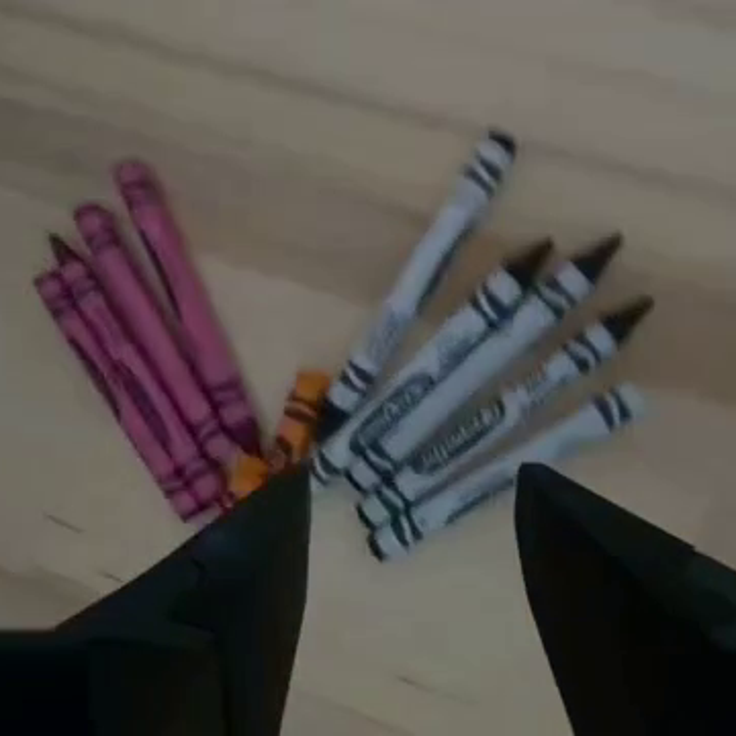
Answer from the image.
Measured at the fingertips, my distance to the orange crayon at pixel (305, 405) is 7.7 centimetres.
